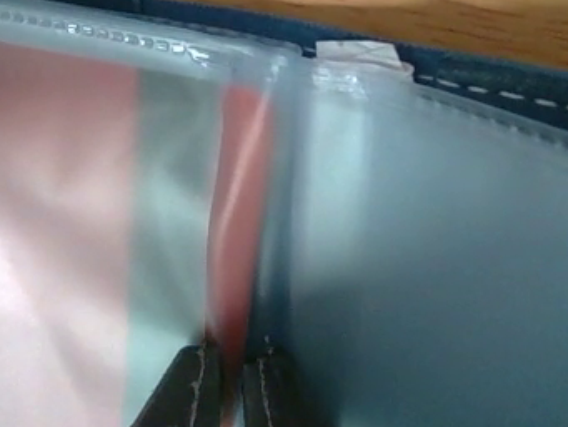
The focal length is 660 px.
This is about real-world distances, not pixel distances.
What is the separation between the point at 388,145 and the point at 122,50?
0.113ft

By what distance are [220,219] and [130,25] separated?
0.027 meters

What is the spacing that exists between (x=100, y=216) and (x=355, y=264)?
0.035m

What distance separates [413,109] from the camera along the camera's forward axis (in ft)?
0.239

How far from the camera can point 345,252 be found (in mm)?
82

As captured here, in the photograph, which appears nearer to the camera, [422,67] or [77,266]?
[422,67]

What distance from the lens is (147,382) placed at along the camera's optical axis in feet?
0.323

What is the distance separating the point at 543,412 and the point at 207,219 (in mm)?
45

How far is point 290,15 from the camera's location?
0.079m

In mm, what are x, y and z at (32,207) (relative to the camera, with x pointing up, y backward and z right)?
(1, -93, -37)

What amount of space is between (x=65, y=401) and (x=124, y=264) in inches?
1.17

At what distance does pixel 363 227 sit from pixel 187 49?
0.030 metres

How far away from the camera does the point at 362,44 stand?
2.95 inches

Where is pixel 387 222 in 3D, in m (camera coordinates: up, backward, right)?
(-0.001, -0.078, 0.012)

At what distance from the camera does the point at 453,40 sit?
0.072m

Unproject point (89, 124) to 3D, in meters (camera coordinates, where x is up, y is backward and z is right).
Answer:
(0.012, -0.084, -0.026)

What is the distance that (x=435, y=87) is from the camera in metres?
0.073

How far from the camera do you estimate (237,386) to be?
92mm

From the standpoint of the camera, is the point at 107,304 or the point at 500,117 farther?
the point at 107,304

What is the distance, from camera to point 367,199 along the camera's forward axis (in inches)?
3.08

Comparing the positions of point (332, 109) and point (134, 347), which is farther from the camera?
point (134, 347)
